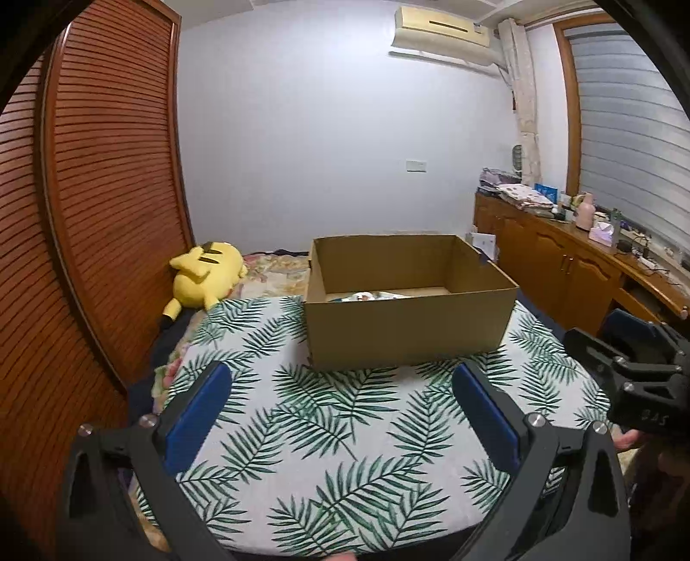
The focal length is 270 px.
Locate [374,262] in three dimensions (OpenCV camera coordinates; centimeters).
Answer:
(6.6, -5.0, 54.3)

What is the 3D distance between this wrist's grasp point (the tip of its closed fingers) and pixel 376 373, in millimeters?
263

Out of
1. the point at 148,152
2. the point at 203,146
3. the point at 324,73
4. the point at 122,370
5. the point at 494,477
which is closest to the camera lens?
the point at 494,477

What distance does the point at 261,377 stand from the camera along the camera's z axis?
36.1cm

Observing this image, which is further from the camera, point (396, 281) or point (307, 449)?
point (396, 281)

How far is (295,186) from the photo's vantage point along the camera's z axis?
1961mm

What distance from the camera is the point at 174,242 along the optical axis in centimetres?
95.6

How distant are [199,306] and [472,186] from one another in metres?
2.285

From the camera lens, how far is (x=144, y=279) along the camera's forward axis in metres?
0.731

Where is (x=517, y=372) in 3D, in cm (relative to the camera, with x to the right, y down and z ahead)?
(27.8, 13.6, 33.9)

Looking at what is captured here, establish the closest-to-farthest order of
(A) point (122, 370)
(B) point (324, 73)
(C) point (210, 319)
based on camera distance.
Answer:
(C) point (210, 319)
(A) point (122, 370)
(B) point (324, 73)

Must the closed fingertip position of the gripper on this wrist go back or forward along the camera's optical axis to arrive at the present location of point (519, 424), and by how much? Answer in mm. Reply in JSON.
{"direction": "back", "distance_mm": 67}

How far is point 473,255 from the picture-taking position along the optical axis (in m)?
0.456

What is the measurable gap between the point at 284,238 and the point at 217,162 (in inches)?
34.11

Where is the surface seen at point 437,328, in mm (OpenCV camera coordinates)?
(130, 58, 345)

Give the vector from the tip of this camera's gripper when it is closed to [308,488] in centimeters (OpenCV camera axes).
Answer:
(-3.6, 17.7, 8.7)

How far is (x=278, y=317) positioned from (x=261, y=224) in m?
1.770

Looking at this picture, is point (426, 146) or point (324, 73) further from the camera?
point (426, 146)

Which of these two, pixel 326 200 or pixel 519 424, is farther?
pixel 326 200

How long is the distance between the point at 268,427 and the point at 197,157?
2.176 meters

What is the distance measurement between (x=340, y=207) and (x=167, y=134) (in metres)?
1.478

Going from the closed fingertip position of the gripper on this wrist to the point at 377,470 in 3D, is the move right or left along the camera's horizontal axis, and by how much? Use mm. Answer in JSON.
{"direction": "right", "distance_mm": 38}

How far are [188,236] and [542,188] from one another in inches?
93.14

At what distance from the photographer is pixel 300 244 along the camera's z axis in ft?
7.234

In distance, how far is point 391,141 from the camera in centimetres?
185.0

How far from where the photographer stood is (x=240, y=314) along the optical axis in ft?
1.661

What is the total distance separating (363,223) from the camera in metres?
2.173
